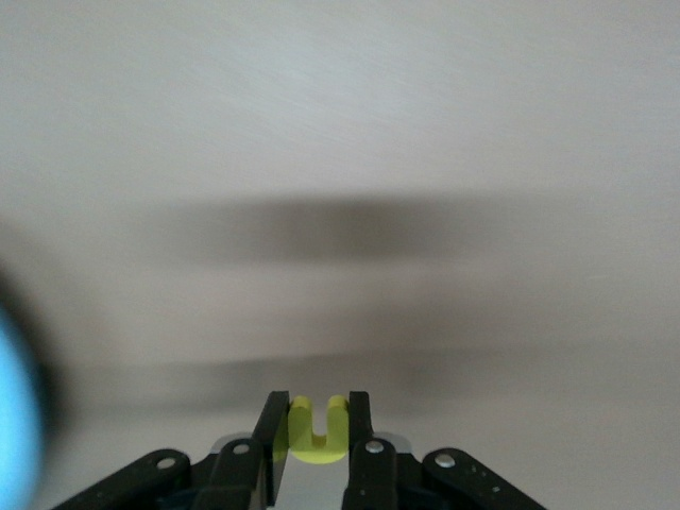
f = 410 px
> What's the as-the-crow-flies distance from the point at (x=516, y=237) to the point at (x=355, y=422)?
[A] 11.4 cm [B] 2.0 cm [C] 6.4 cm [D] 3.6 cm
A
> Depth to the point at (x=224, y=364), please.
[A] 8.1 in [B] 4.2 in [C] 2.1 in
A
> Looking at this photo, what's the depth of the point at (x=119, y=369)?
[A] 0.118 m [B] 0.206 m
B
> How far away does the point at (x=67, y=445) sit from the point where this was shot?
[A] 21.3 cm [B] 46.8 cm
A
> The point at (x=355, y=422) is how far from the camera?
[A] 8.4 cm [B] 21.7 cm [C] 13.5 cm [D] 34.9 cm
C
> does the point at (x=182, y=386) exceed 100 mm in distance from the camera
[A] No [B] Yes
B
